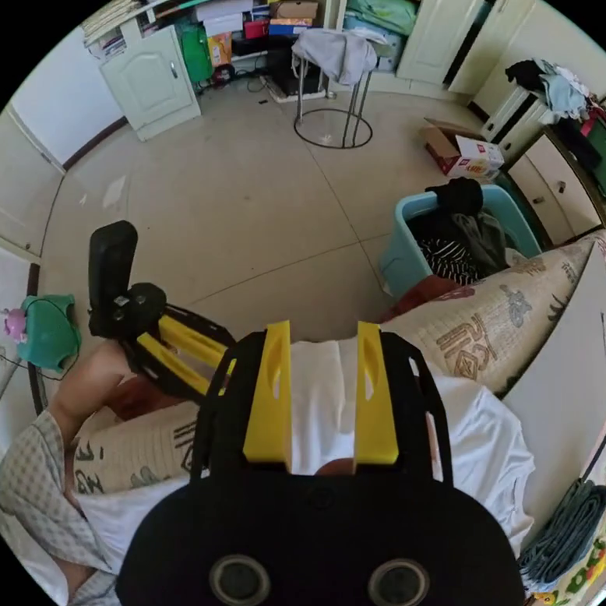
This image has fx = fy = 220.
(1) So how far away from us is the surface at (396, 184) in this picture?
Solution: roughly 74.5 centimetres
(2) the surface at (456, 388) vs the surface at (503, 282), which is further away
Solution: the surface at (503, 282)
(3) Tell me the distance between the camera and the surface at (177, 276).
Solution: roughly 65.2 centimetres
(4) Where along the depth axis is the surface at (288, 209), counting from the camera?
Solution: roughly 70.8 centimetres
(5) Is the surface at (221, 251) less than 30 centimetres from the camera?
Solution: no
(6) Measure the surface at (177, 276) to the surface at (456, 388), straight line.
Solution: roughly 75.5 centimetres
